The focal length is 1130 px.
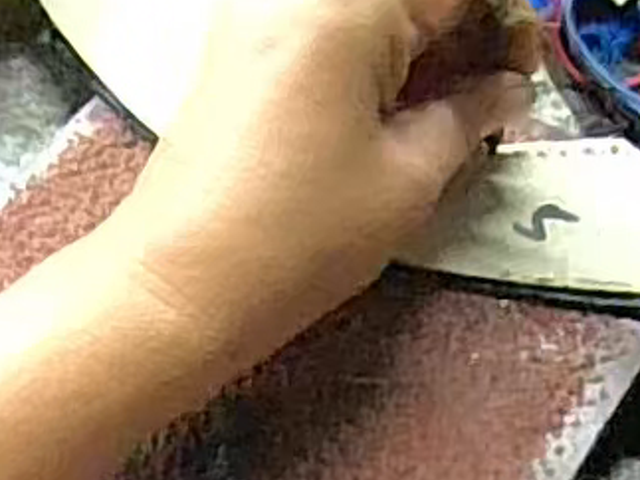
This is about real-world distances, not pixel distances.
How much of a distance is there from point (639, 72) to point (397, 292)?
154 mm

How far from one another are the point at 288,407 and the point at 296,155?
2.97 inches

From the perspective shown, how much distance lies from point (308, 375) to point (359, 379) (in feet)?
0.043

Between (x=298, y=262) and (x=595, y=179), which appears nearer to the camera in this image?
(x=298, y=262)

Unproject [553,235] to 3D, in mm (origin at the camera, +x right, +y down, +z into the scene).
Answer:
(64, -1, 311)

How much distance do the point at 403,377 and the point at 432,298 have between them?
2.5 centimetres

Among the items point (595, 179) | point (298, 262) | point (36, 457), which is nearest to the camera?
point (36, 457)

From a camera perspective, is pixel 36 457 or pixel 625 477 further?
pixel 625 477

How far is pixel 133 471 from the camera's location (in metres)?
0.281

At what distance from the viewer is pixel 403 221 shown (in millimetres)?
260

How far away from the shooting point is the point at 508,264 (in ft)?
1.001

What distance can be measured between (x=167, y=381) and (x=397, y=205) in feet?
0.214

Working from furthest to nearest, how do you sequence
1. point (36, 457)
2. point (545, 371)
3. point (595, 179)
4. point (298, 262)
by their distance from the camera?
point (595, 179), point (545, 371), point (298, 262), point (36, 457)

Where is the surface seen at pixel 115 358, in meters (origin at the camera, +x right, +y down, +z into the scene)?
(-0.041, 0.024, 0.229)

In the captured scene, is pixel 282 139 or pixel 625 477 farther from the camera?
pixel 625 477

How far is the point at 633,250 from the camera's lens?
0.307 meters

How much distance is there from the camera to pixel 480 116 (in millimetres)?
290

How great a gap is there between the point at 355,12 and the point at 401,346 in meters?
0.093

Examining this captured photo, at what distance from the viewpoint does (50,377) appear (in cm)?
22.3

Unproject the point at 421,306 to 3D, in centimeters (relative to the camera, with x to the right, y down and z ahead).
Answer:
(2.7, 1.8, 30.4)

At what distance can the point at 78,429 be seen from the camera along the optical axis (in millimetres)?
226

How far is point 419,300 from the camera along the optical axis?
0.304 m

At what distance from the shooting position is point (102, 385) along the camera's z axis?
228mm
